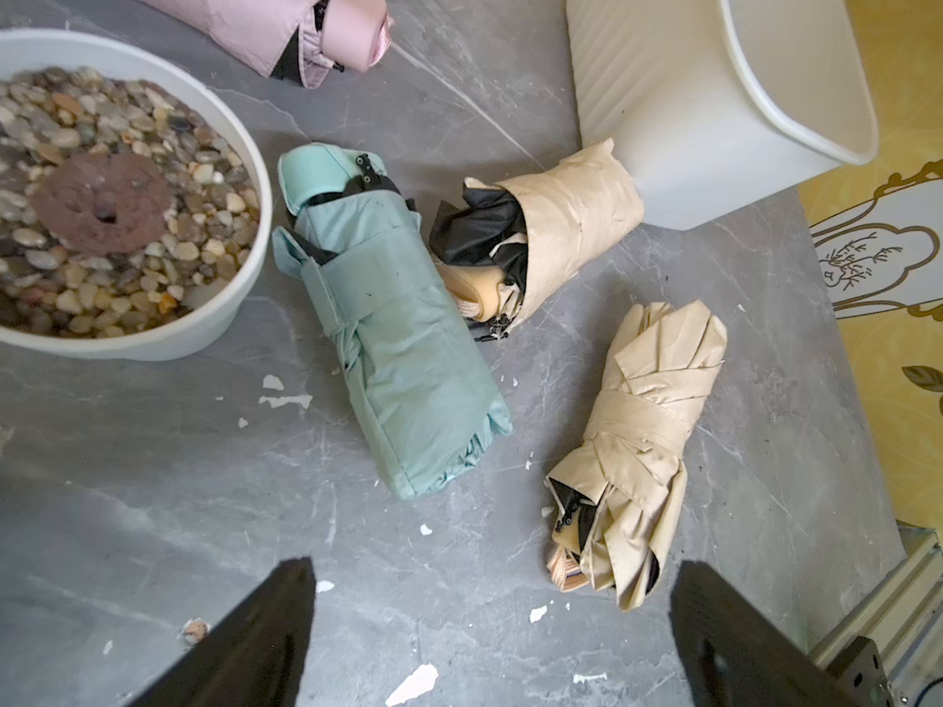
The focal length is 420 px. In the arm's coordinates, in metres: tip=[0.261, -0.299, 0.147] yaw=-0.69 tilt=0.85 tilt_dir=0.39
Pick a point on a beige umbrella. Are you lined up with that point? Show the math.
Beige umbrella: at (575, 218)
Spot straight below the gripper: (358, 517)
Error right in the picture ≈ 0.103 m
Error up in the picture ≈ 0.156 m
Picture right, in the arm's axes = (cos(yaw), sin(yaw)) = (cos(-0.69), sin(-0.69)) = (0.771, -0.637)
Picture up, in the arm's axes = (-sin(yaw), cos(yaw)) = (0.637, 0.771)
Move = error right * picture right + error up * picture up = 0.103 * (0.771, -0.637) + 0.156 * (0.637, 0.771) = (0.179, 0.055) m
Target = tip + move = (0.261, -0.299) + (0.179, 0.055) = (0.440, -0.244) m
Length of the move = sqrt(0.179^2 + 0.055^2) = 0.187 m
Lined up (within 0.02 m)? 0.187 >= 0.02, so no
